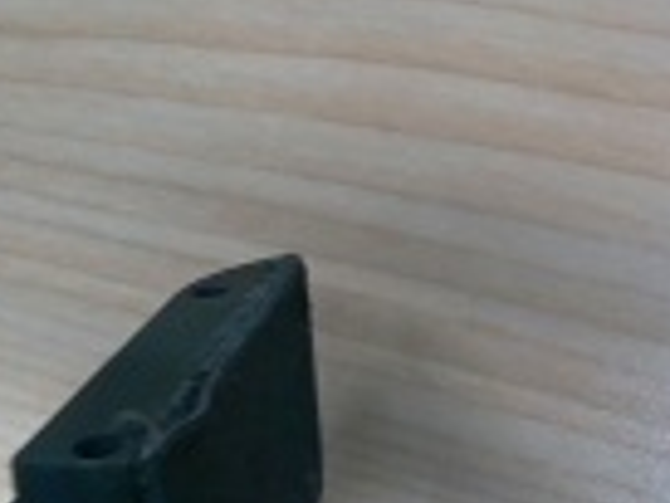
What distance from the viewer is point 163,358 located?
3.12 inches

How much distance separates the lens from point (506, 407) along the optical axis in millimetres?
106

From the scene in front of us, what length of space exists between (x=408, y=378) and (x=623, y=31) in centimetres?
5.2

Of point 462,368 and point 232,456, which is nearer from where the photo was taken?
point 232,456

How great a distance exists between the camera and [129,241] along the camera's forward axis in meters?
0.125

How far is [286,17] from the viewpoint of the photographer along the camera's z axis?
5.47 inches

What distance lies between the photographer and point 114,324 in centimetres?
12.0

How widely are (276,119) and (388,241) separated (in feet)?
0.073

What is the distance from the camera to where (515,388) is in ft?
0.351

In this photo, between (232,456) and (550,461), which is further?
(550,461)

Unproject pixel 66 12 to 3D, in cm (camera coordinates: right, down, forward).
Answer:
(-3.2, -3.0, 14.6)

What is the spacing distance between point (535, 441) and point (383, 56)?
0.053m

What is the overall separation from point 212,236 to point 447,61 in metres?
0.035

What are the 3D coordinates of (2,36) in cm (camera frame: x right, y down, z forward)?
(-4.0, -2.6, 14.5)

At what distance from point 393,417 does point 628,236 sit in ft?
0.106

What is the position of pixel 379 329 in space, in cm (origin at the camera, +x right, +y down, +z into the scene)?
(0.5, 0.8, 11.4)

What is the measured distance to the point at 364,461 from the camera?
106 millimetres

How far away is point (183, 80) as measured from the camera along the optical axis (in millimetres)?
136

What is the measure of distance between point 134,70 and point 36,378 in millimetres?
41

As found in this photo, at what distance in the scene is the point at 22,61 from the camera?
0.466 feet
